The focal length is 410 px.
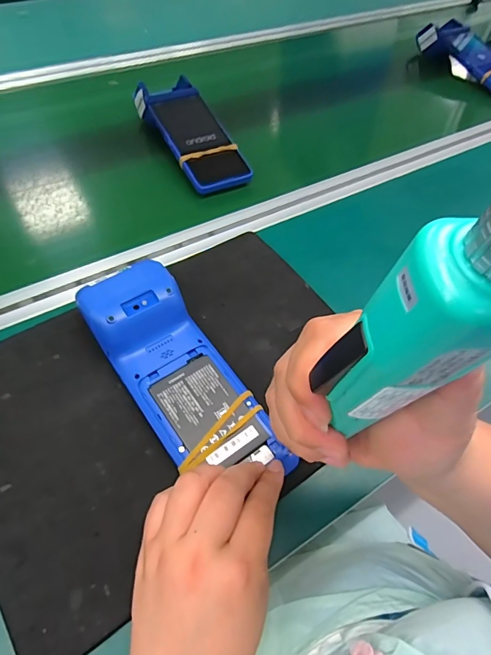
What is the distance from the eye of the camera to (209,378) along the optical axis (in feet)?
1.120

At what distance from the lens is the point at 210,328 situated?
0.393 m

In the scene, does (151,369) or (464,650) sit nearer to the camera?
(464,650)

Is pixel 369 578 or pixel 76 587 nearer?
pixel 76 587

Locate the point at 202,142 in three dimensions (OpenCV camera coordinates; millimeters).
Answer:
(-57, -245, 540)

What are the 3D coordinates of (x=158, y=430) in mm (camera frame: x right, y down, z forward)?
(-68, 81, 319)

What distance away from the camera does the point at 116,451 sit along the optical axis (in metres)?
0.320

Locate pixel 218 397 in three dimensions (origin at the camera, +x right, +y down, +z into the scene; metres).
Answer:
(-0.022, 0.057, 0.333)

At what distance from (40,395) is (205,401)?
0.140 meters

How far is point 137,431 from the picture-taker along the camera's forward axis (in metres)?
0.330

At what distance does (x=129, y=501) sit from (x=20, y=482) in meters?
0.082

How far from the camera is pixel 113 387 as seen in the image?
349mm

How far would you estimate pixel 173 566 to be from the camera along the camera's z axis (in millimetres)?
229

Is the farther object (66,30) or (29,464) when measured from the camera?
(66,30)

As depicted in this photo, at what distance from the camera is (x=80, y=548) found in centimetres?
28.2

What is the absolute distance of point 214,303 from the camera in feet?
1.360

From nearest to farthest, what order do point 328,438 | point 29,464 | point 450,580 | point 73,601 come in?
point 328,438
point 73,601
point 29,464
point 450,580

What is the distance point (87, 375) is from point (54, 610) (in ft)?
0.556

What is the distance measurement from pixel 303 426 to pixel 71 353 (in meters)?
0.258

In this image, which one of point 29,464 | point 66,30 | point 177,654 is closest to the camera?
point 177,654

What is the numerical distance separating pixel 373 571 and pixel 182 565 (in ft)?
0.613

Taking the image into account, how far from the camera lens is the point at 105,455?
1.042 feet

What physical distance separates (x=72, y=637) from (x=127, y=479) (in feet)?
0.320
